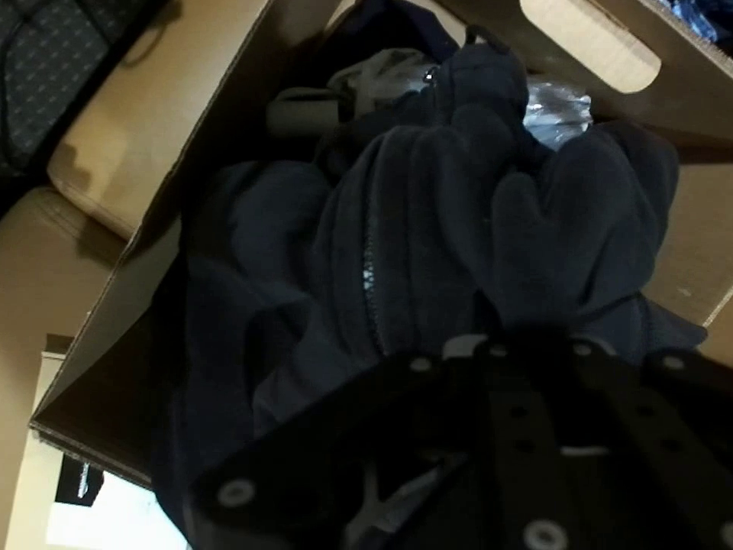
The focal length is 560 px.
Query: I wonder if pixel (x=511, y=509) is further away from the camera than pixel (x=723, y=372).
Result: nope
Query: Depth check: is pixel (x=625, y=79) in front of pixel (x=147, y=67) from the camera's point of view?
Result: yep
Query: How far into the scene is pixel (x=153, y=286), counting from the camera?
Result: 377mm
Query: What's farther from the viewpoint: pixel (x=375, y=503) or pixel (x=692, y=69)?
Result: pixel (x=692, y=69)
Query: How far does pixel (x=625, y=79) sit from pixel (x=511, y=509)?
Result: 343mm
